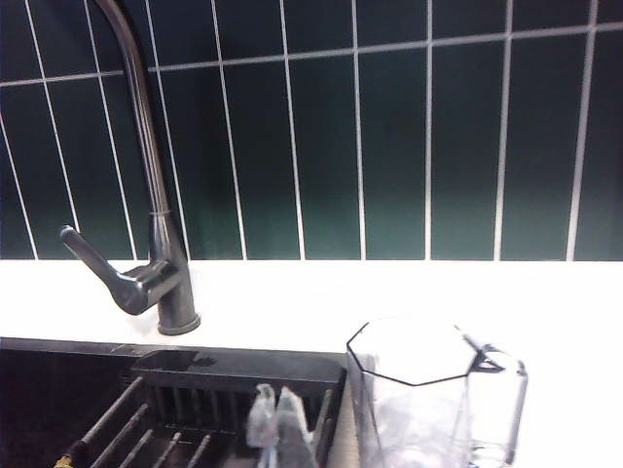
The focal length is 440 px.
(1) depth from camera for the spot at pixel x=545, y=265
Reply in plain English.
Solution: Maybe 50.6 cm.
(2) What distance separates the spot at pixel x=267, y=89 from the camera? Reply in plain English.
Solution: Estimated at 51.4 cm.
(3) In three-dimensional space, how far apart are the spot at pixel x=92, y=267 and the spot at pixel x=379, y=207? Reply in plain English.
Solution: 31.6 cm
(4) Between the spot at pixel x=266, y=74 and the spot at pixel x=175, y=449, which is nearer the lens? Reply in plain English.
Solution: I'd say the spot at pixel x=175, y=449.
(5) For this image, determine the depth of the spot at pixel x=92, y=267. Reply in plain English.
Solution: It's about 44.2 cm away.
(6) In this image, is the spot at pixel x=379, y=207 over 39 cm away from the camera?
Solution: Yes.
